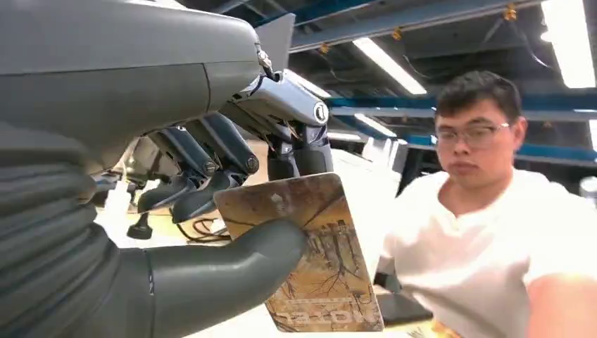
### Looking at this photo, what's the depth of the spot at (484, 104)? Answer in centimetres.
57.1 cm

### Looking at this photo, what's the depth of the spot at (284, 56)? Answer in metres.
0.623 m

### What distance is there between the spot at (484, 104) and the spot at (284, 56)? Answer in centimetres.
39.8 cm

